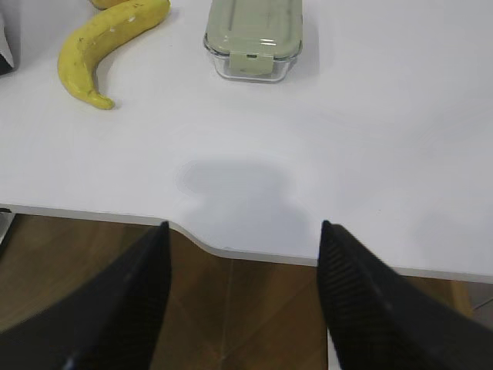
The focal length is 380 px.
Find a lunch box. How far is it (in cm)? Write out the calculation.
Position in the image: (254, 35)
Endpoints: (203, 41), (302, 41)
Size in pixels = 302 - 203 = 99 px
True size ≈ 10.5 cm
Depth = focal length · true size / size in pixels = 380 · 10.5 / 99 = 40.3 cm
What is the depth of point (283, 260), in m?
0.326
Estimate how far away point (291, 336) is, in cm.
103.5
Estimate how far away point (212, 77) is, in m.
0.445
